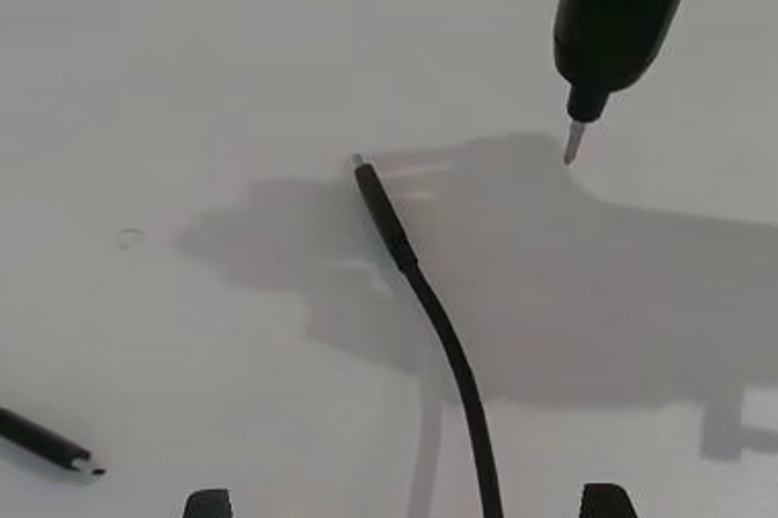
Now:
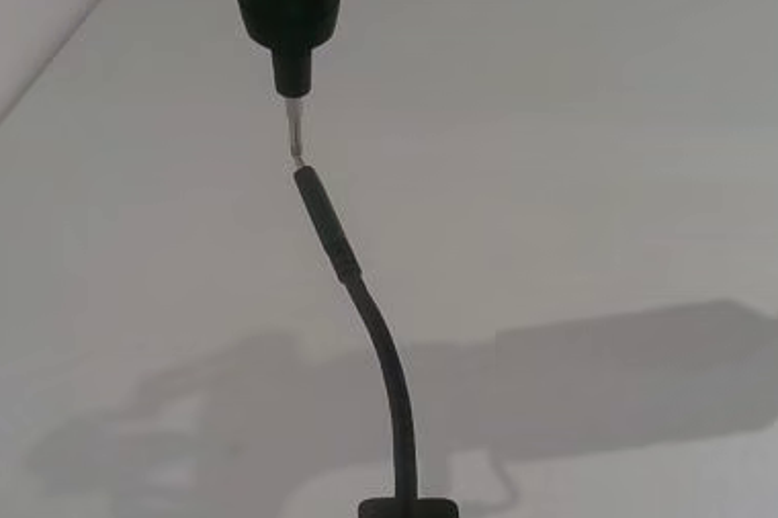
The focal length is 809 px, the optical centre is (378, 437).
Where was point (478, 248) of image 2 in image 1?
[509, 35]
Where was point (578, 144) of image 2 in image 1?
out of view
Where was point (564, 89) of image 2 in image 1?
out of view
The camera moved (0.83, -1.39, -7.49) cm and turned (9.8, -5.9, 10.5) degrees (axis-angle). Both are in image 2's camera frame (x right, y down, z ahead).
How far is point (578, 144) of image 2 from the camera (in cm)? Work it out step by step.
Same point in image 1: out of view, so can't triangulate
Depth by eye ≈ 41.0 cm
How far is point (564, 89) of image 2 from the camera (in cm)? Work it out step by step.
Same point in image 1: out of view, so can't triangulate
Depth by eye ≈ 43.7 cm
